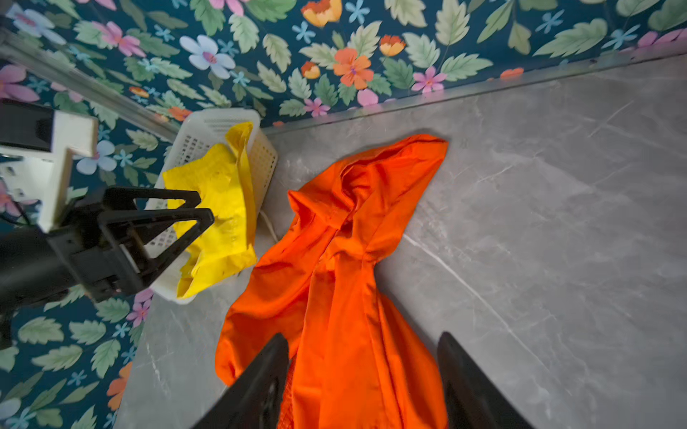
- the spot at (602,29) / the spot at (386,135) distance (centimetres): 32
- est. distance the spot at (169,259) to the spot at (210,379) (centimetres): 38
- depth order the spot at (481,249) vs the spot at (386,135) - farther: spot at (386,135)
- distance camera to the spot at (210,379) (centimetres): 46
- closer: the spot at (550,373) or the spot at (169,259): spot at (169,259)
